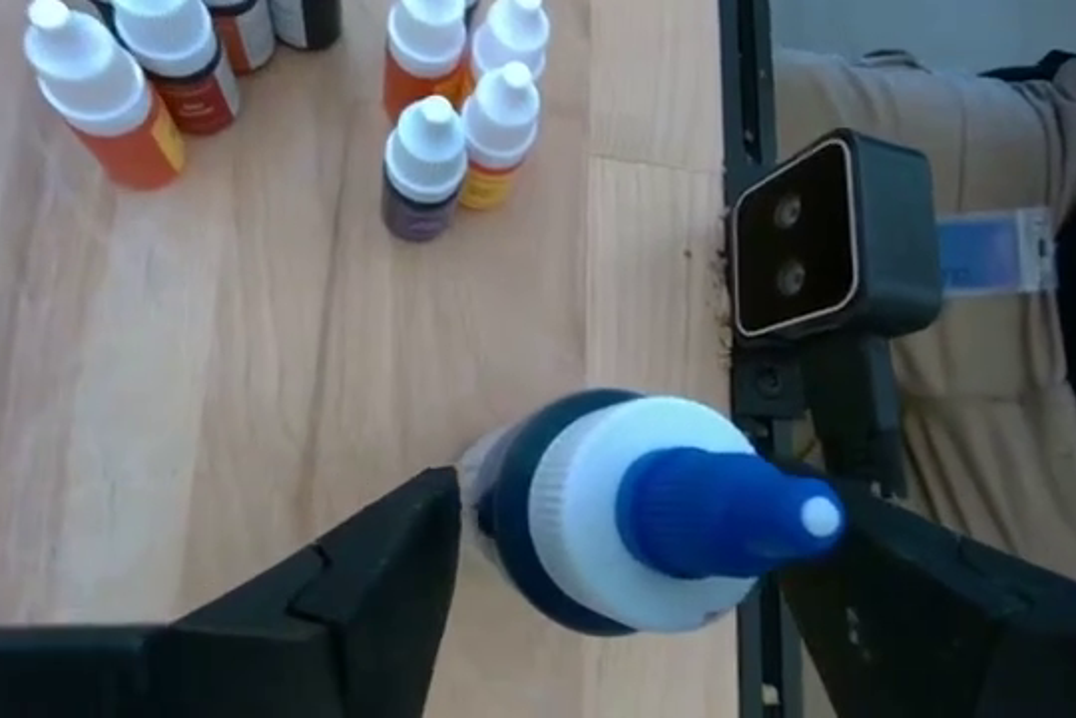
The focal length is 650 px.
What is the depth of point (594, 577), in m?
0.070
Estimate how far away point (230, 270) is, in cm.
15.6
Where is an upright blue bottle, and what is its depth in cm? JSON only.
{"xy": [646, 513], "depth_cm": 6.6}
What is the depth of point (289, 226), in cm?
16.2
